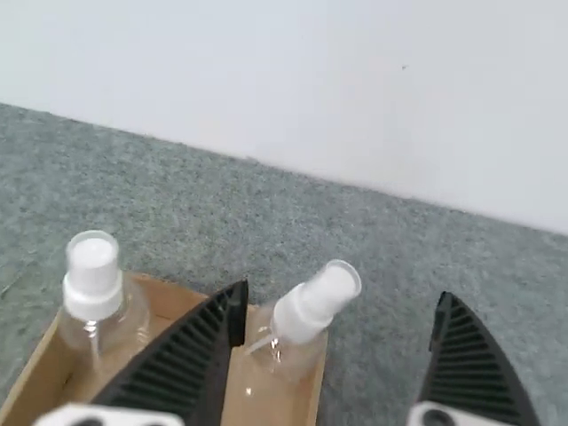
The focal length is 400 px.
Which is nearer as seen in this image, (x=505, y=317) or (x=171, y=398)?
(x=171, y=398)

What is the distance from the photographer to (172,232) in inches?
15.35

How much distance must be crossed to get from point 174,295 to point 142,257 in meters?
0.07

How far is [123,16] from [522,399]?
409 mm

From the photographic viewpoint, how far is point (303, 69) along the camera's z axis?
38.4 cm

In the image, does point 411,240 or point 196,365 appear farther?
point 411,240

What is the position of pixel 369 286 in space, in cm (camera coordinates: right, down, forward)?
(7.6, 7.1, 39.0)

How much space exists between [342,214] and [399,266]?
0.270 ft

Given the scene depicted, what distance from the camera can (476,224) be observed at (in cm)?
46.3

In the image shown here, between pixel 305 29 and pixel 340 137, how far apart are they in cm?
12.1

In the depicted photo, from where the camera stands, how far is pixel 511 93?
0.38 metres

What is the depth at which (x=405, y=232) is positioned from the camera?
43.6 cm

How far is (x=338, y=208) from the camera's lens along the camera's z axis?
44.3cm

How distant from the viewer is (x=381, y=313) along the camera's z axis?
1.226ft

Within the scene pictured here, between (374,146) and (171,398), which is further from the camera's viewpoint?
(374,146)

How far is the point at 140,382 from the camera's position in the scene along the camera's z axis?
3.34 inches

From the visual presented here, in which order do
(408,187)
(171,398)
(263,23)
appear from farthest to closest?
1. (408,187)
2. (263,23)
3. (171,398)

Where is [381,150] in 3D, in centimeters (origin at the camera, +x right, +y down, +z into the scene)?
(9.9, -7.1, 44.5)

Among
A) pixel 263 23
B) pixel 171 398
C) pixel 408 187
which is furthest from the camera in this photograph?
pixel 408 187

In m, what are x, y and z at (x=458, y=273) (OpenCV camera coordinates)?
(0.172, 0.062, 0.414)

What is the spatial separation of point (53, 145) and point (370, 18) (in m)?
0.34

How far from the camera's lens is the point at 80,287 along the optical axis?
20.6 cm

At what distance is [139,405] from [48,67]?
444mm
